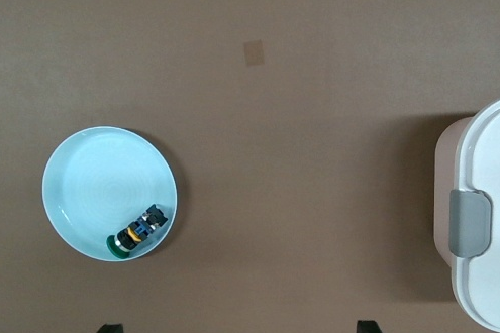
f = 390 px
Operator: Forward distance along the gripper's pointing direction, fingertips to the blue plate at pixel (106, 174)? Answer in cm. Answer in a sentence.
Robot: The gripper's remaining advance to be level with the blue plate at pixel (106, 174) is 37.8 centimeters.
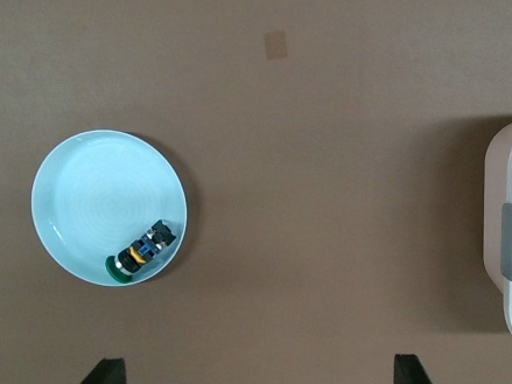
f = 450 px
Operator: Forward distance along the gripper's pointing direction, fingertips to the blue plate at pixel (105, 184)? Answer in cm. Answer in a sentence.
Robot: The gripper's remaining advance to be level with the blue plate at pixel (105, 184) is 37.8 centimeters.
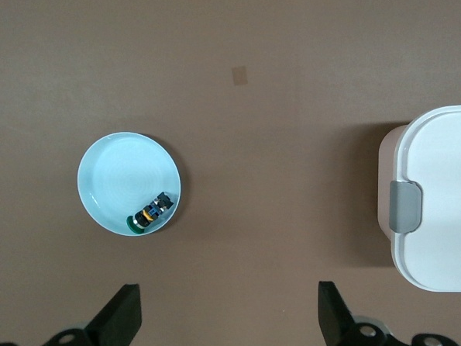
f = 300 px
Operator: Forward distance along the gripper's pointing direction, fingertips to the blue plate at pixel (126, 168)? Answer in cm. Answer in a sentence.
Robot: The gripper's remaining advance to be level with the blue plate at pixel (126, 168) is 37.8 centimeters.
